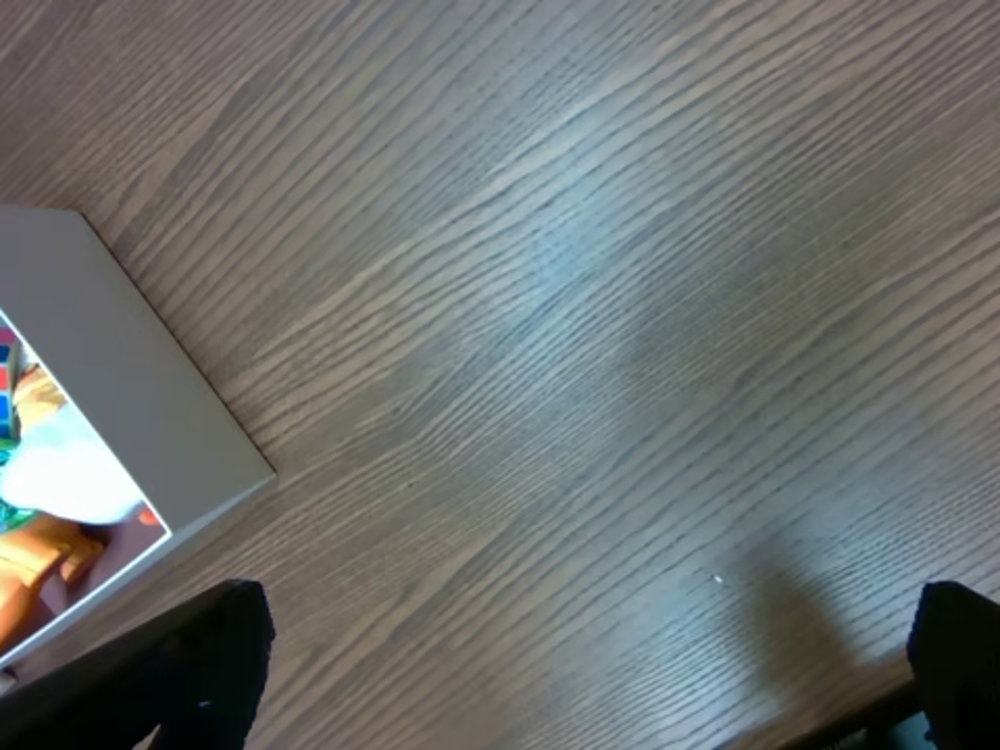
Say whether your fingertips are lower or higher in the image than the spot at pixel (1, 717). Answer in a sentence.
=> In the image, the fingertips appear higher than the spot at pixel (1, 717).
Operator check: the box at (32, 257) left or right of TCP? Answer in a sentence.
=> With respect to the fingers, the box at (32, 257) is located on the left.
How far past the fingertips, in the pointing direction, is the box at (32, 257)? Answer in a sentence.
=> Counting only the direction the gripper points, the box at (32, 257) is ahead of the jaw tips by 25.6 centimeters.
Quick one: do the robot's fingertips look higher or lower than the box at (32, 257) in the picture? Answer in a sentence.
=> In the picture, the robot's fingertips appear lower than the box at (32, 257).
